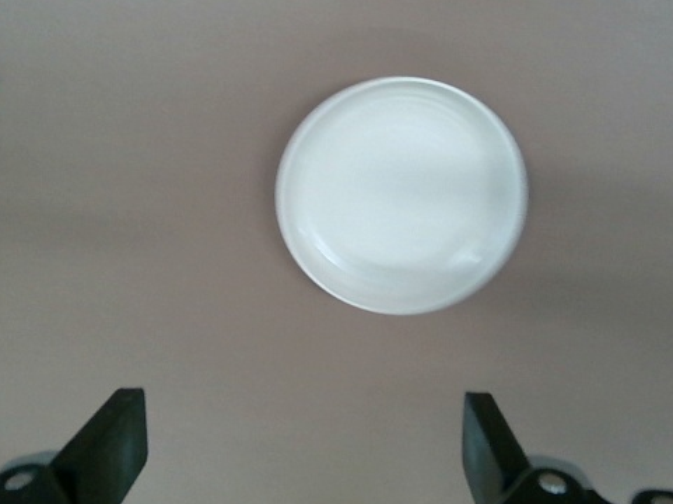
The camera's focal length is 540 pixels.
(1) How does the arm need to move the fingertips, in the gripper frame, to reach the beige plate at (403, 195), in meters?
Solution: 0.063 meters right, 0.035 meters up, 0.297 meters forward
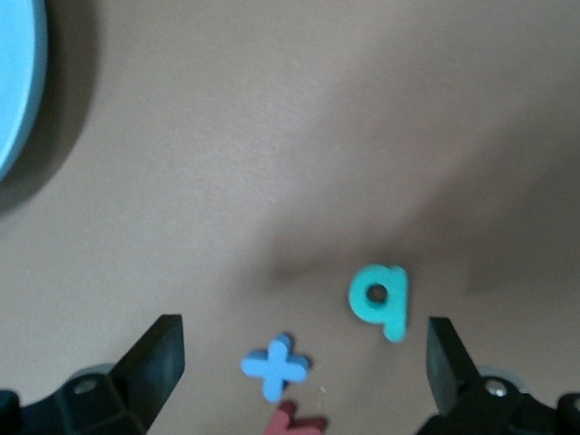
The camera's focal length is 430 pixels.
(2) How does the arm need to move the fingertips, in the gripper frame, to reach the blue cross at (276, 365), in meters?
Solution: 0.016 meters left, 0.030 meters down, 0.024 meters forward
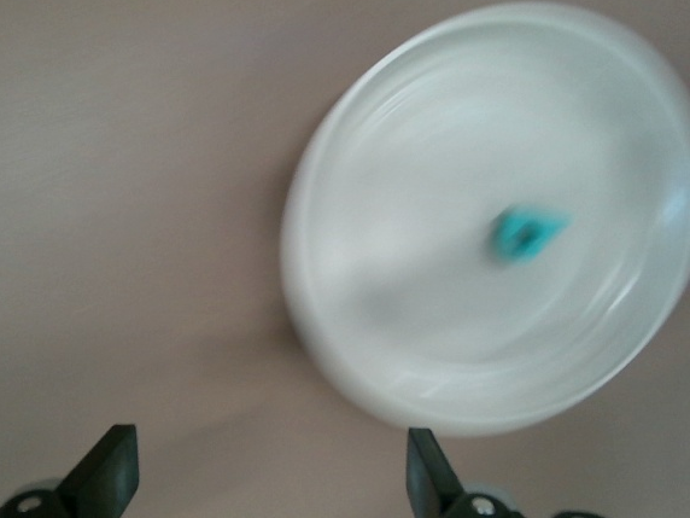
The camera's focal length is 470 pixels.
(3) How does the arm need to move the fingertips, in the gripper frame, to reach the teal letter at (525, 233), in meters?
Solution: 0.122 meters right, 0.069 meters up, 0.080 meters forward
